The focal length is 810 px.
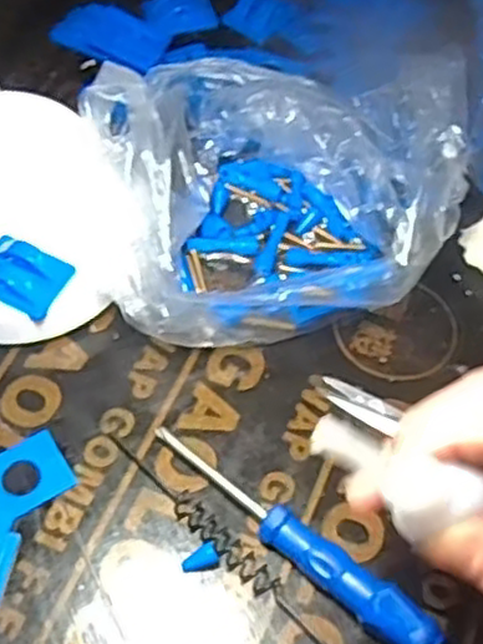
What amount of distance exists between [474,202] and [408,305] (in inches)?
2.94

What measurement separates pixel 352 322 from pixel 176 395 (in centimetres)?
9.9

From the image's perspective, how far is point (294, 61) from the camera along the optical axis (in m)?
0.519

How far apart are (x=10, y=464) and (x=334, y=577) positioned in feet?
0.505

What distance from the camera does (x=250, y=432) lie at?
381 millimetres

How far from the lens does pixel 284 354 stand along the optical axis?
1.328 feet

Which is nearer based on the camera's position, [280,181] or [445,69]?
[445,69]

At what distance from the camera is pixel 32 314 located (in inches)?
15.12

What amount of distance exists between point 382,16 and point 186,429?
31.2cm

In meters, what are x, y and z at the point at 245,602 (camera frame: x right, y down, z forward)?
(0.002, 0.118, 0.333)

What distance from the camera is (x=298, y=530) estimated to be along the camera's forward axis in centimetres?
34.0

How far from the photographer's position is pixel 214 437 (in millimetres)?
378

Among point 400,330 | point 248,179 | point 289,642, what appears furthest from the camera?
point 248,179

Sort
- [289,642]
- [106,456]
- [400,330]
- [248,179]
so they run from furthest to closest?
[248,179] → [400,330] → [106,456] → [289,642]

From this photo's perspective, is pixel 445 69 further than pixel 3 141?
No

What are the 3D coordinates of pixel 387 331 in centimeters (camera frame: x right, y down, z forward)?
(7.5, 0.5, 41.1)

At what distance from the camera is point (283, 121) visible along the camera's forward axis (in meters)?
0.424

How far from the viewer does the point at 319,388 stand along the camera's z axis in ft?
1.289

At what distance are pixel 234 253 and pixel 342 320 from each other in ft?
0.227

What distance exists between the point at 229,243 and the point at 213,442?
4.55 inches

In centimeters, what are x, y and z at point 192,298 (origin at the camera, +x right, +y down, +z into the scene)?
(-2.3, -1.1, 37.4)

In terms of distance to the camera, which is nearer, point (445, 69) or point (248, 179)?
point (445, 69)

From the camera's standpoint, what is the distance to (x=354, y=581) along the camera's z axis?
0.326 metres
